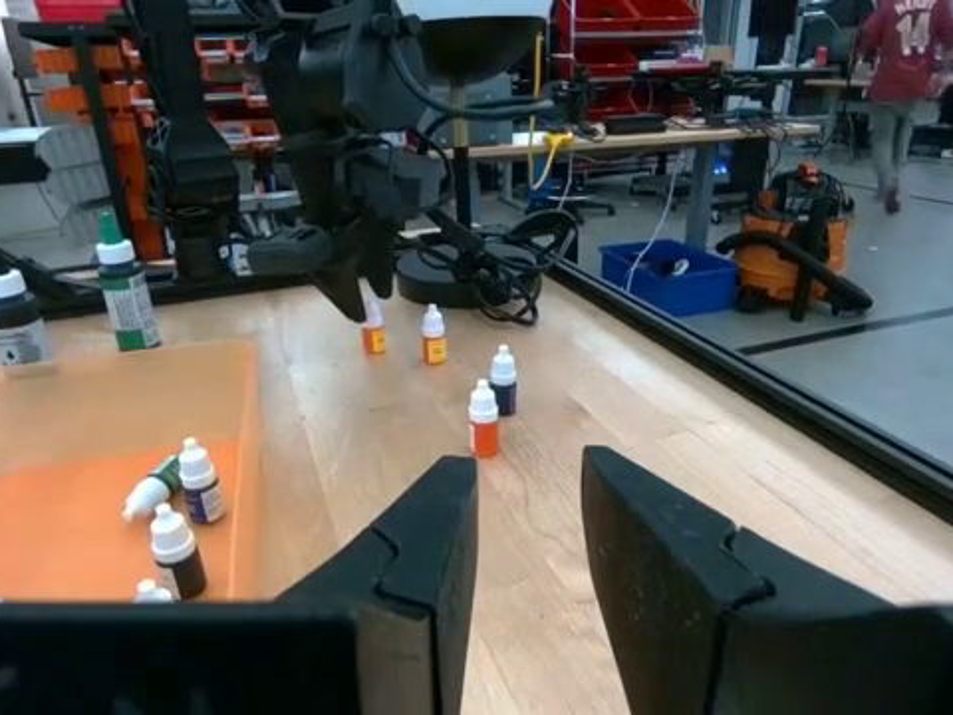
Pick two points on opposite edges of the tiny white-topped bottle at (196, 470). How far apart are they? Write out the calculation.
Real size ≈ 4.6 cm
Edges: (188, 437), (209, 520)
Size in the image = √((209 - 188)² + (520 - 437)²) = 86 px
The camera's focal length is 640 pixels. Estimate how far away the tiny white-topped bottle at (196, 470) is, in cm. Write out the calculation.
Depth = focal length · real size / size in the image = 640 · 4.6 / 86 = 34.2 cm
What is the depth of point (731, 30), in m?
3.627
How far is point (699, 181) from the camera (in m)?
2.877
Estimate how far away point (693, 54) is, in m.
3.524
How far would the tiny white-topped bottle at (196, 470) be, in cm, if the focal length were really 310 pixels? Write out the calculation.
Depth = focal length · real size / size in the image = 310 · 4.6 / 86 = 16.6 cm
